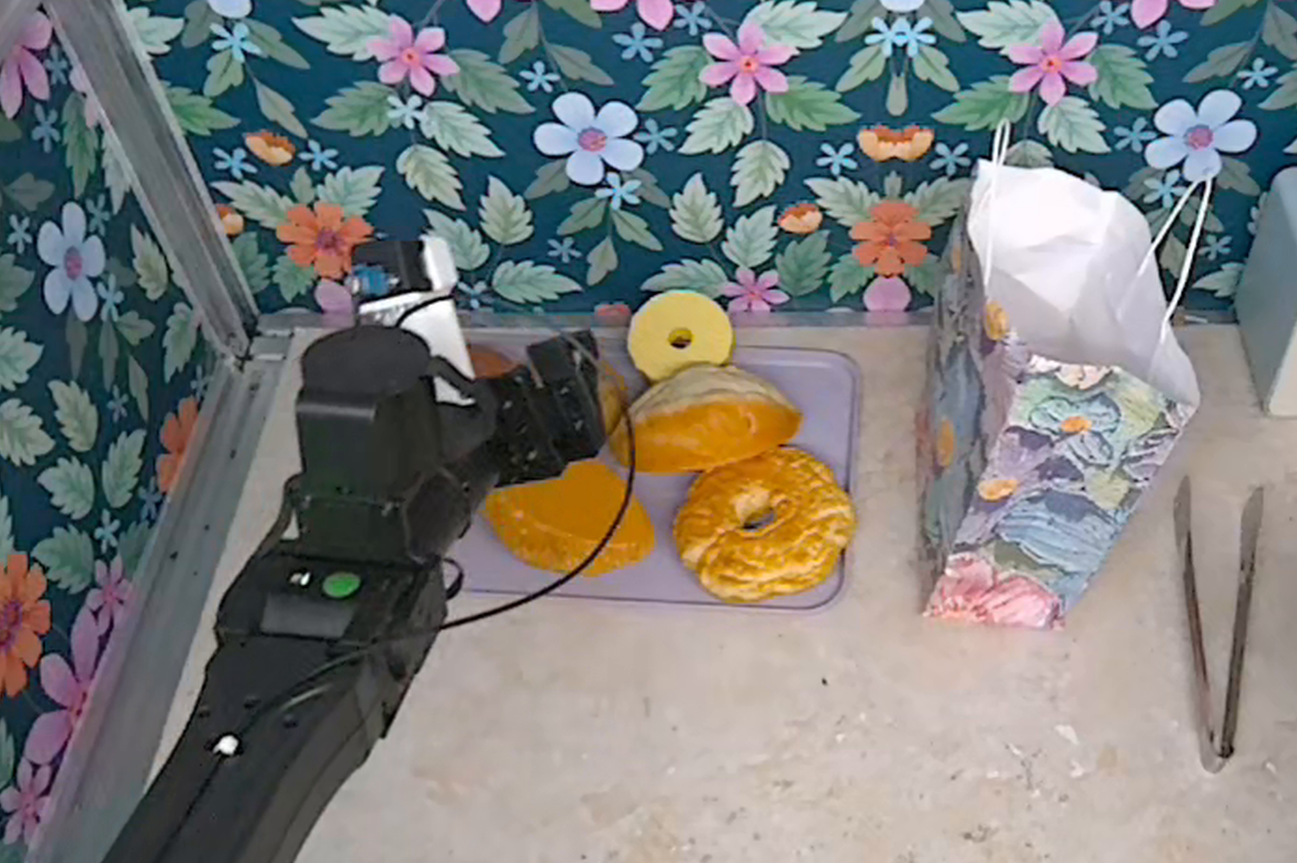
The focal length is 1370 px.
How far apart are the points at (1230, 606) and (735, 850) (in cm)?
41.6
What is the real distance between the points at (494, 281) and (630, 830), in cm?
53.8
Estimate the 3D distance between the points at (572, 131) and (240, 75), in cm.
25.9
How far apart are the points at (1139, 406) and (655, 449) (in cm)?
38.4
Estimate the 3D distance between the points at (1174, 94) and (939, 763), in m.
0.560
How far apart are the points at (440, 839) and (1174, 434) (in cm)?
55.6
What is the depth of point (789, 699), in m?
0.995
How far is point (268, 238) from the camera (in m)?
1.196
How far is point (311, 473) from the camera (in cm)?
60.3
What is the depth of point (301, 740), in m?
0.527
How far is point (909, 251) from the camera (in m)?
1.200
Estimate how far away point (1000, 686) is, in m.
1.003
